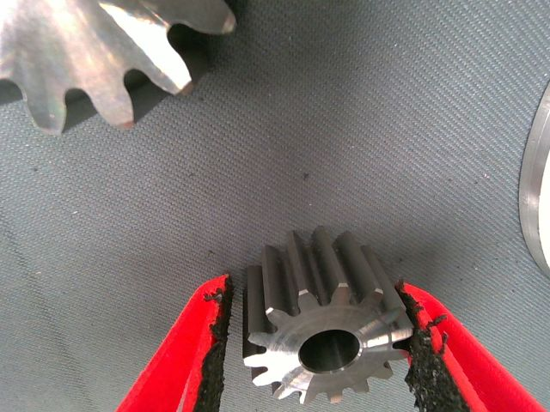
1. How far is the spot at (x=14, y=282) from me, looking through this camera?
~9.6 centimetres
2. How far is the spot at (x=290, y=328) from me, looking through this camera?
~7.5 centimetres
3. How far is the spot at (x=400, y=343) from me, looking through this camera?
~8.2 centimetres
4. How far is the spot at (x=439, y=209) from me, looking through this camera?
~9.8 centimetres
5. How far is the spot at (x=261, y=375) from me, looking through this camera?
~8.0 centimetres
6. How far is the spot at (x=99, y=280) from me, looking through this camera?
~9.8 centimetres
